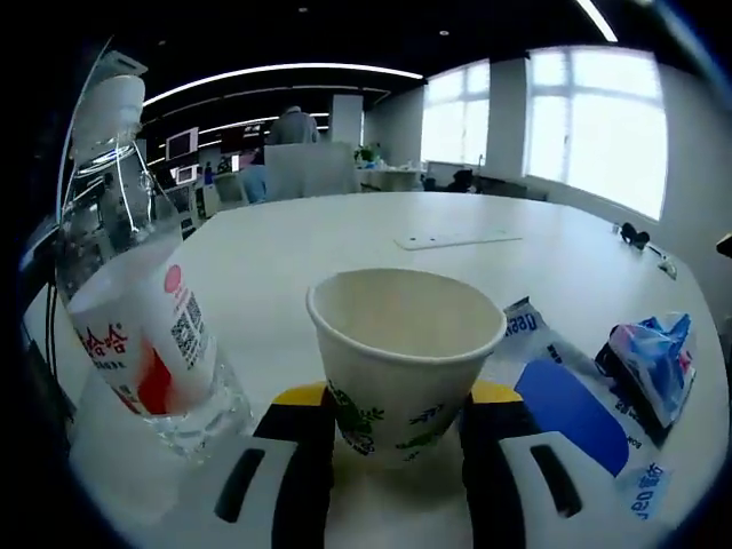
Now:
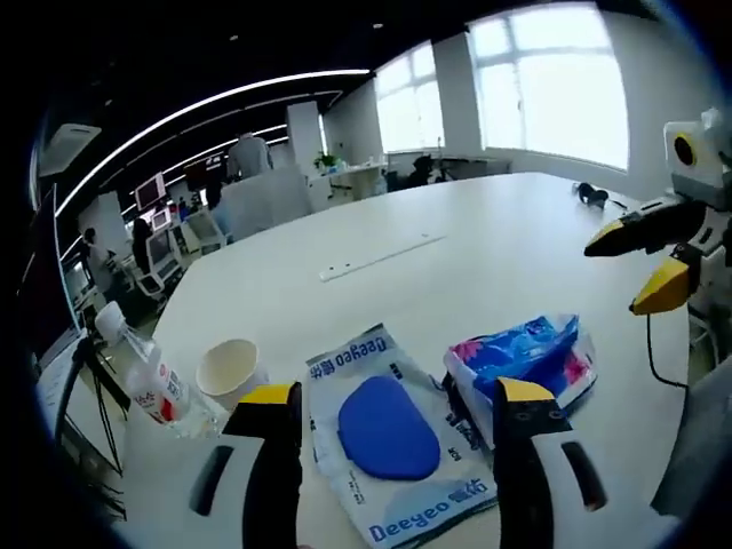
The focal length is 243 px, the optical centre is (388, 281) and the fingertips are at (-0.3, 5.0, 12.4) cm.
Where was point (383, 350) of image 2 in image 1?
[534, 329]
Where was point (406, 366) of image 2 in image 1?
[566, 349]
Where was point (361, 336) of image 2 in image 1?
[511, 308]
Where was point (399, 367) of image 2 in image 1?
[558, 350]
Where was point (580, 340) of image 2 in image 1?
[687, 337]
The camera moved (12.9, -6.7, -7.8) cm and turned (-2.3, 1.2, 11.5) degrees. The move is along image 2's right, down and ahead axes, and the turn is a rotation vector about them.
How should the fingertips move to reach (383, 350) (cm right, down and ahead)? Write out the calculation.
Same point in image 1: (534, 329)
Lens distortion: too large to triangulate
Estimated depth ≈ 25.5 cm
Right of the camera ≈ -0.5 cm
Down from the camera ≈ 7.5 cm
From the fingertips = (right, down, depth) - fingertips = (-0.5, 7.5, 25.5) - (-0.3, 5.0, 12.4) = (-0.2, 2.5, 13.1) cm
Would the fingertips close on that exact spot? no
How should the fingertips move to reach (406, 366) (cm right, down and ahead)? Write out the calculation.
Same point in image 1: (566, 349)
Lens distortion: too large to triangulate
Estimated depth ≈ 23.6 cm
Right of the camera ≈ 1.8 cm
Down from the camera ≈ 8.7 cm
From the fingertips = (right, down, depth) - fingertips = (1.8, 8.7, 23.6) - (-0.3, 5.0, 12.4) = (2.1, 3.7, 11.2) cm
Would the fingertips close on that exact spot? no
